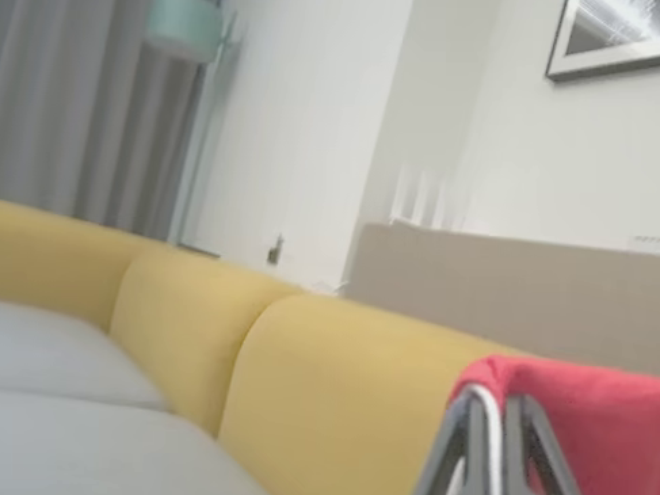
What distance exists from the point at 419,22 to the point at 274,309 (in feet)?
2.995

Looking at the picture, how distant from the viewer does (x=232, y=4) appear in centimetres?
347.7

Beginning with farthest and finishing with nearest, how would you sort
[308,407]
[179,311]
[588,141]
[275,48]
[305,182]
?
[275,48], [305,182], [179,311], [588,141], [308,407]

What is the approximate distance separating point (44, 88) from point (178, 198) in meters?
0.677

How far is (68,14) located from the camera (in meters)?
3.309

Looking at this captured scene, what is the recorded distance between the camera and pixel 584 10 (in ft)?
5.312

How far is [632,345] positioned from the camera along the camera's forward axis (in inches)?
37.84

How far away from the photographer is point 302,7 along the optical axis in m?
2.609

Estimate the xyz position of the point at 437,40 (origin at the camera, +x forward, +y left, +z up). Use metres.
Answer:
(1.914, -0.299, 0.564)

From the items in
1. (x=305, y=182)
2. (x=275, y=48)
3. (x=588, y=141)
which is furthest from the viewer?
(x=275, y=48)

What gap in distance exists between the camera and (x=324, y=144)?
2147 mm

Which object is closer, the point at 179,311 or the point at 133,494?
the point at 133,494

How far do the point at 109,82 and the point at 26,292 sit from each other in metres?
1.265

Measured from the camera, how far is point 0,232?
2.465m

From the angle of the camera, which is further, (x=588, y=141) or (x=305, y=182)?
(x=305, y=182)

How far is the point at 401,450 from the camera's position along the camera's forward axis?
88.1 cm

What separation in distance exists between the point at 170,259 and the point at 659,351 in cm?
163.9

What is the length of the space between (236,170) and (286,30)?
1.805 ft

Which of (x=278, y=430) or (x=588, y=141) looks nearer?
(x=278, y=430)

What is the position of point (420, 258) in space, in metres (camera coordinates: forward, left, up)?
(1.566, -0.210, -0.024)

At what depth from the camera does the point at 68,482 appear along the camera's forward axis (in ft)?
2.955

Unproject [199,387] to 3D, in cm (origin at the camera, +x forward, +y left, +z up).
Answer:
(158.1, 29.0, -32.0)

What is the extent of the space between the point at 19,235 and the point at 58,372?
102.0cm
